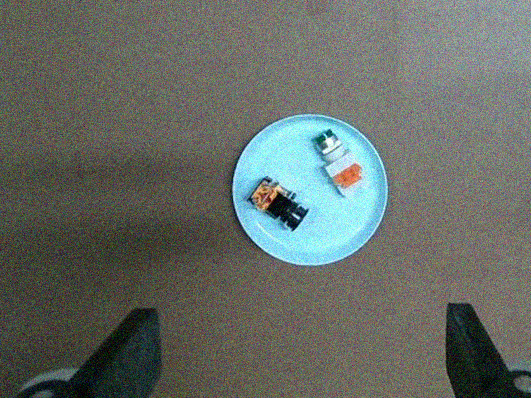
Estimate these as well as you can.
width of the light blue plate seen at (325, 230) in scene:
19 centimetres
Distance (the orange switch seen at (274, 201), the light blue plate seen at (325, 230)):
8 centimetres
